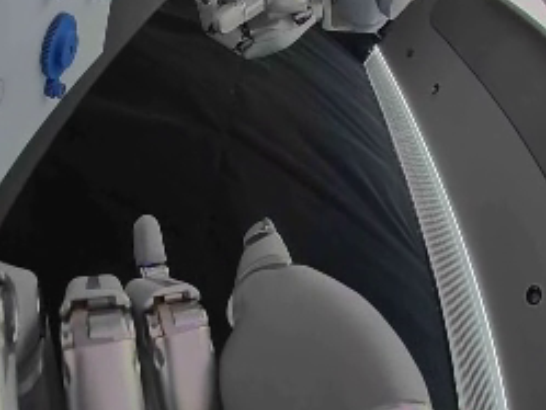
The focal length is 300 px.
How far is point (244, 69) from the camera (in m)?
1.327
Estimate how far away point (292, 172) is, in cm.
117.1
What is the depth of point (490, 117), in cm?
129.4
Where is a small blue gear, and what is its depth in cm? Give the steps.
Pixel: (60, 40)
Endpoints: (52, 80), (68, 14)
Span in pixels = √((68 − 52)² + (80 − 14)²) = 68 px
Physical span ≈ 5.8 cm
Depth = focal length × physical span / span in pixels = 300 × 5.8 / 68 = 25.6 cm
